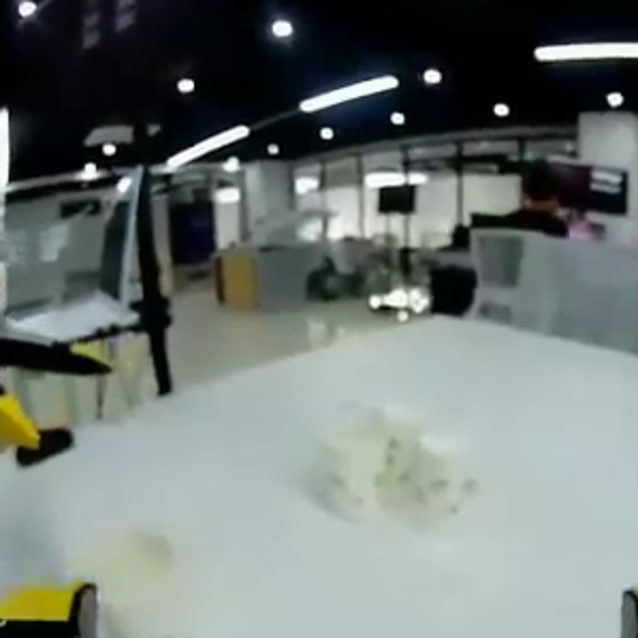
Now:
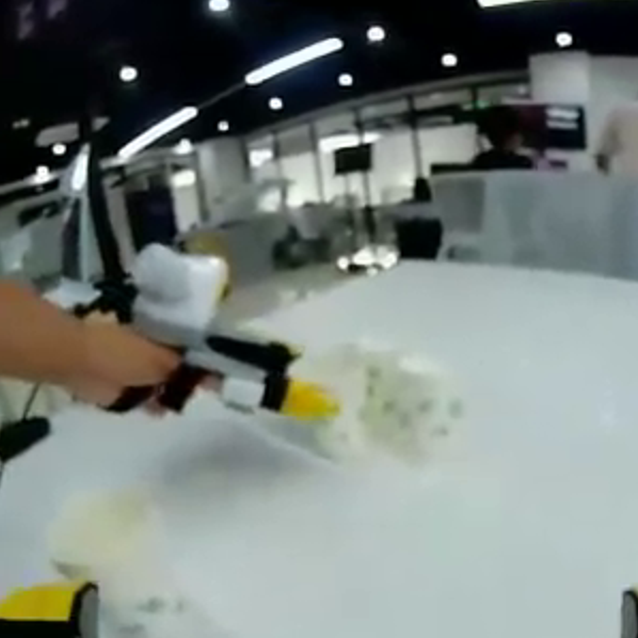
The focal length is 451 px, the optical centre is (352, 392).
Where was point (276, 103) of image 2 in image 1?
[327, 133]
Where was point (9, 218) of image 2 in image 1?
[51, 209]
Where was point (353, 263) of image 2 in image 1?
[384, 304]
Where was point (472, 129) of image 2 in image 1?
[516, 180]
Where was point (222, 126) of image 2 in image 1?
[272, 150]
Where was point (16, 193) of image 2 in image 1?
[60, 185]
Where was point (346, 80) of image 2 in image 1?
[398, 118]
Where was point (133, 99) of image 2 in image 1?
[187, 110]
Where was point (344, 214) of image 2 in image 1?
[382, 252]
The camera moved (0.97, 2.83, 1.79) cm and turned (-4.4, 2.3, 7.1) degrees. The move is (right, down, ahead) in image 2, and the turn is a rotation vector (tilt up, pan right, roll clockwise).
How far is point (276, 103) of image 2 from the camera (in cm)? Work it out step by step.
Match in image 1: (327, 133)
Lens distortion: too large to triangulate
Depth ~ 516.8 cm
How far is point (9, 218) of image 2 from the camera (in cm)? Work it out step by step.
Match in image 1: (51, 209)
Lens distortion: too large to triangulate
Depth ~ 454.5 cm
